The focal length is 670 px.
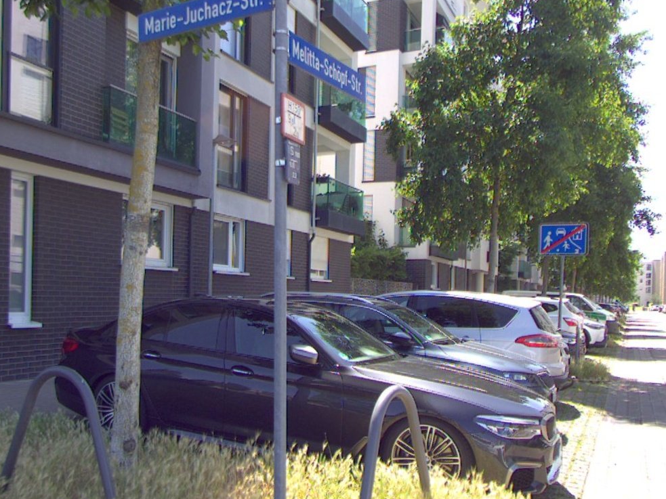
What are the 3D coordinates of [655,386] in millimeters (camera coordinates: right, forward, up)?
(5615, 12168, -2338)

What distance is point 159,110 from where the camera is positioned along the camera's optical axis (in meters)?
4.33

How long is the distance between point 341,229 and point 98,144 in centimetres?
1169

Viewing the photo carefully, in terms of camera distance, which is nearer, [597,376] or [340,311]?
[340,311]

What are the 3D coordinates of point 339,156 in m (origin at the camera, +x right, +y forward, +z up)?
(0.13, 21.95, 2.86)

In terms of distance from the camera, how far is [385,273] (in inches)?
1058

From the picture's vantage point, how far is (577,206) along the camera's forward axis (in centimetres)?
2530

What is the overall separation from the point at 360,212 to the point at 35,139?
2231cm

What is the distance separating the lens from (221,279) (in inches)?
588

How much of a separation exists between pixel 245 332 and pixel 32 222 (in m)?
4.62

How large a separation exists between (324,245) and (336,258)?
915mm

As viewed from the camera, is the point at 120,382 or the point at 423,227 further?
the point at 423,227

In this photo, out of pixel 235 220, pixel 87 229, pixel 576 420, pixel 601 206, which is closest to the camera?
pixel 576 420

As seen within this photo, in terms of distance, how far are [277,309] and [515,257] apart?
58.6m

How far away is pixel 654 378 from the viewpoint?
1340 cm

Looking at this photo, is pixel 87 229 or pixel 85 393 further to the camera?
pixel 87 229

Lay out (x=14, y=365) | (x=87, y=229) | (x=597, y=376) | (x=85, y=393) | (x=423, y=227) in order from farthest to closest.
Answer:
1. (x=423, y=227)
2. (x=597, y=376)
3. (x=87, y=229)
4. (x=14, y=365)
5. (x=85, y=393)

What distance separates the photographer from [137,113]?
4.22 metres

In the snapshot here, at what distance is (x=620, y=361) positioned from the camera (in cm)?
1690

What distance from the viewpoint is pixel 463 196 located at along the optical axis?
49.7 feet

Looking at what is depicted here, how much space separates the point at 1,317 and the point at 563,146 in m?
10.5

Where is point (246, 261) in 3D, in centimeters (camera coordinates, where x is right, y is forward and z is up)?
(-212, 1604, -28)

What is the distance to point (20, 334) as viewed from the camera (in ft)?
31.7
